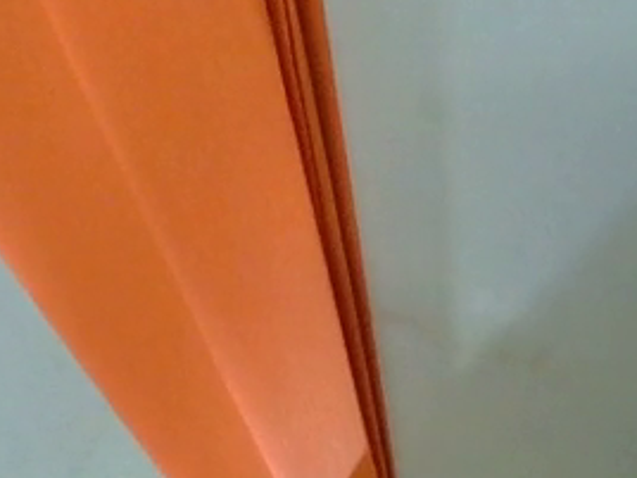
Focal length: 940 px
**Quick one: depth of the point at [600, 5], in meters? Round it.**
Approx. 0.06 m

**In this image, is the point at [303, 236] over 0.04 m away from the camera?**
Yes

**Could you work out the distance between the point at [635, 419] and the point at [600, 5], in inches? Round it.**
Approx. 1 in

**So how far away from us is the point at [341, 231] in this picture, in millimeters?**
Approx. 78 mm

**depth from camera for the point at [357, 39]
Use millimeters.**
Approx. 75 mm

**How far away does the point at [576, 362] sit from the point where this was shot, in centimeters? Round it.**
Approx. 7 cm

